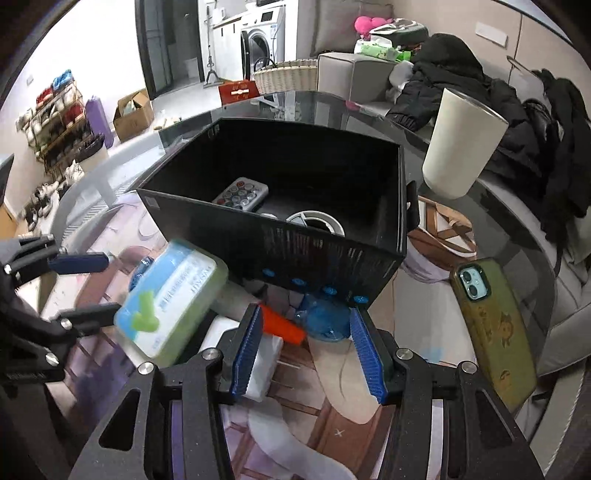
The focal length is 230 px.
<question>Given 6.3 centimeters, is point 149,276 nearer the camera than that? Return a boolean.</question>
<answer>false</answer>
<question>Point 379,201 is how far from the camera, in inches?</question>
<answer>Roughly 7.3 inches.</answer>
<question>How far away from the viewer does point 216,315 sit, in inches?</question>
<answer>It's roughly 5.3 inches from the lens.</answer>
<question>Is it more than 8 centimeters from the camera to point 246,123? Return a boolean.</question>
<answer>true</answer>
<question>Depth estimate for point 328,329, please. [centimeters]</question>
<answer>The depth is 13.7 centimeters.</answer>
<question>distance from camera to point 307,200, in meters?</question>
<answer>About 0.214 meters.</answer>
